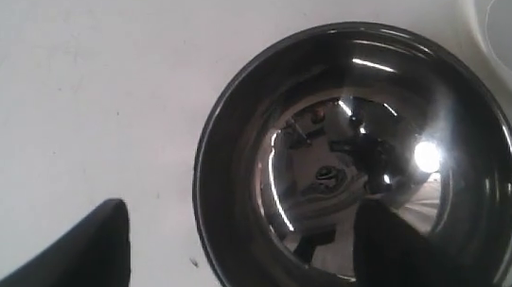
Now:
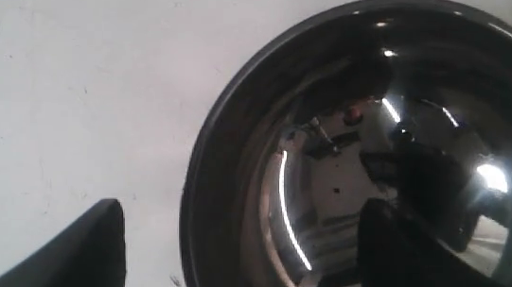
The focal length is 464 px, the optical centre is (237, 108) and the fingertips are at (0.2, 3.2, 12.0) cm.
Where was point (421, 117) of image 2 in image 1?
[369, 110]
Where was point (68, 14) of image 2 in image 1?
[103, 51]
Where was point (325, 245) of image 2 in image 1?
[303, 213]
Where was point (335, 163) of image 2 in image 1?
[308, 147]
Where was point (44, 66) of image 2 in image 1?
[85, 93]
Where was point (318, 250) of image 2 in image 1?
[299, 214]
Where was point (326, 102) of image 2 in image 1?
[298, 105]
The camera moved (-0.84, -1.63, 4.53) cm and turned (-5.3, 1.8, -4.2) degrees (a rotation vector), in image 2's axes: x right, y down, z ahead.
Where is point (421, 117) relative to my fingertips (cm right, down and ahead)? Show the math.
Same point in image 1: (369, 110)
Lens distortion: small
Corrected for the turn = (369, 110) rotated by (5.3, -1.8, 4.2) degrees = (355, 76)
Shift in x = 355 - 421 = -66 px
Pixels from centre = 355 - 237 = 118 px
Depth = (focal length * move right - pixels from centre * move ahead) / shift = (464 * (-0.84) - 118 * 4.53) / (-66) = (-389.76 - 534.54) / (-66) = -924.3 / (-66) = 14.0 cm
Right of the camera = (x - centre x) * depth / focal length = (421 - 237) * 14.0 / 464 = 5.6 cm
Down from the camera = (y - centre y) * depth / focal length = (117 - 108) * 14.0 / 464 = 0.3 cm
Offset = (right, down, depth) - fingertips = (5.6, 0.3, 14.0) - (0.2, 3.2, 12.0) = (5.4, -2.9, 2.0) cm
If I closed now, would that point be between the fingertips? no
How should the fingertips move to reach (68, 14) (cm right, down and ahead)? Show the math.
Same point in image 1: (103, 51)
Lens distortion: small, but the shift is too small to rely on once the turn is undone
Estimated depth ≈ 17.9 cm
Right of the camera = (x - centre x) * depth / focal length = (68 - 237) * 17.9 / 464 = -6.5 cm
Down from the camera = (y - centre y) * depth / focal length = (14 - 108) * 17.9 / 464 = -3.6 cm
Offset = (right, down, depth) - fingertips = (-6.5, -3.6, 17.9) - (0.2, 3.2, 12.0) = (-6.7, -6.8, 5.9) cm
If I closed now, would that point be between the fingertips? no
